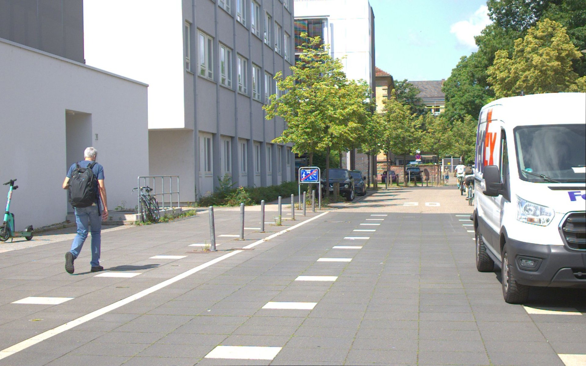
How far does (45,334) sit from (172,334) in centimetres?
114

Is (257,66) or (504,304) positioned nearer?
(504,304)

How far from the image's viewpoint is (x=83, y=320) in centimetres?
1026

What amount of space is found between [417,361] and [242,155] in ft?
143

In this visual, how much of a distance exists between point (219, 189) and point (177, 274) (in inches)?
1078

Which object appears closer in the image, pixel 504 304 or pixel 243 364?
pixel 243 364

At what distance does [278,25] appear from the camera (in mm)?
65202

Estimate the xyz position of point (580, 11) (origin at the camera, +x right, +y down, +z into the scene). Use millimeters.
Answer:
(16157, -9304, 58307)

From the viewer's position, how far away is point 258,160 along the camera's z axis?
56.2m

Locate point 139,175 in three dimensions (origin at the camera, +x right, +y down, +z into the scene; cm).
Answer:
(-494, -14, 3398)

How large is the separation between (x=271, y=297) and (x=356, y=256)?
226 inches

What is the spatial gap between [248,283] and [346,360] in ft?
17.9

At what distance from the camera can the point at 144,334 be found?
951 cm

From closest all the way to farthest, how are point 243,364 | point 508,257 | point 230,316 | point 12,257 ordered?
point 243,364
point 230,316
point 508,257
point 12,257

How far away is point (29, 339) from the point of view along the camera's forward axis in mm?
9080

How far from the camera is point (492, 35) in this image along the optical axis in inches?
2698

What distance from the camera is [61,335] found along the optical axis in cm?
932

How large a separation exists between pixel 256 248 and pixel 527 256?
935cm

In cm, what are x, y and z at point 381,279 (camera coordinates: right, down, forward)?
(123, 136, 1420)

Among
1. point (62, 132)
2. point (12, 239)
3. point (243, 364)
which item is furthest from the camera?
point (62, 132)

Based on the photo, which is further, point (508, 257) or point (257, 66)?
point (257, 66)

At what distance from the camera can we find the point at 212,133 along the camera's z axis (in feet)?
148

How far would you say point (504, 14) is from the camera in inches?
2597
